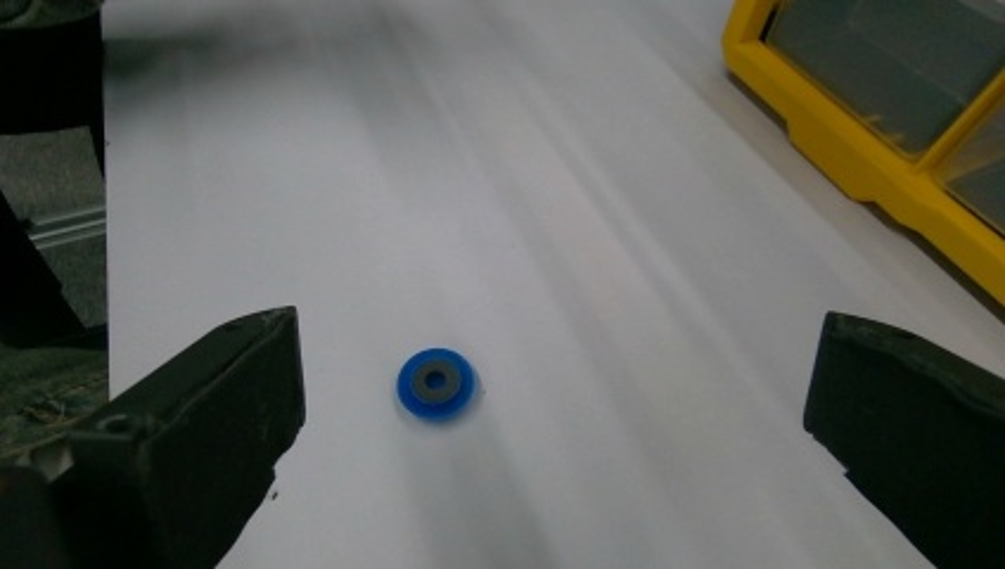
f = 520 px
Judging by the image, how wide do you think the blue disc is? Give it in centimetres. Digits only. 2.7
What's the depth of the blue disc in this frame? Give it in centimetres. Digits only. 19.7
